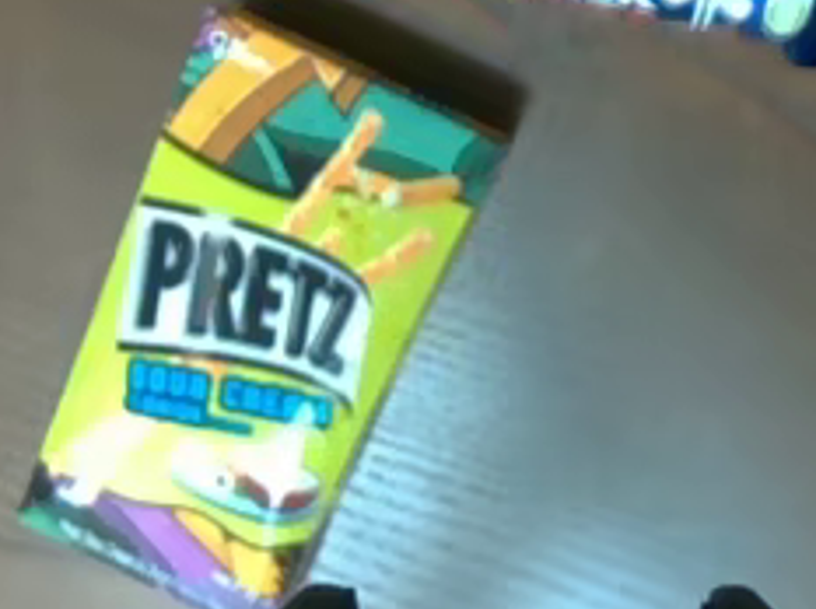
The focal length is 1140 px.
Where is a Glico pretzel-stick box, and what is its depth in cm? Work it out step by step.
Pixel: (316, 176)
Opposite edges: (116, 259), (385, 387)
Apparent size = √((385 - 116)² + (387 - 259)²) = 298 px
Physical size ≈ 7.5 cm
Distance = focal length × physical size / apparent size = 1140 × 7.5 / 298 = 28.7 cm
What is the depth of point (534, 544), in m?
0.322
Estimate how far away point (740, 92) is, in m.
0.291
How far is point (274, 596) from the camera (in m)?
0.298
